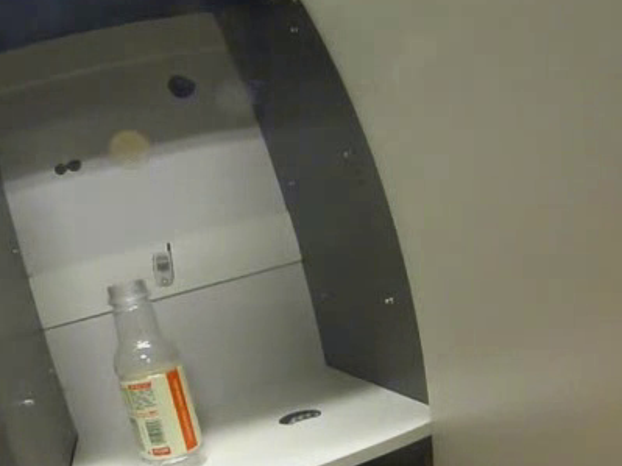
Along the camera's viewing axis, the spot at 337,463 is 38.0 centimeters out.
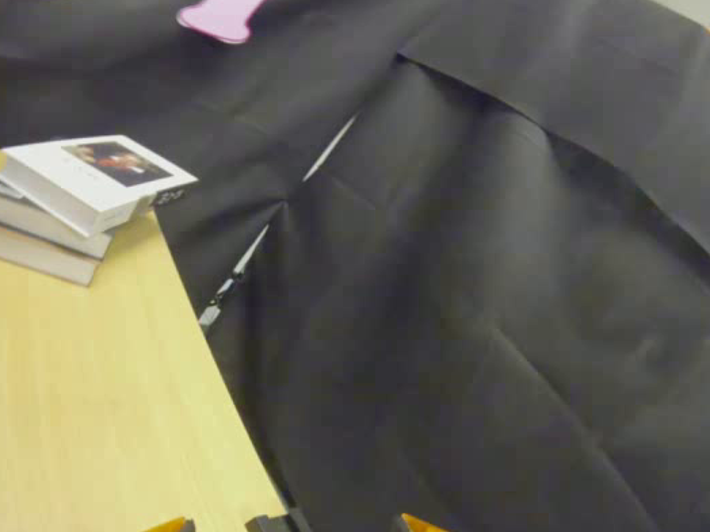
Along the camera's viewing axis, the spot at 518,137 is 93.5 centimeters out.
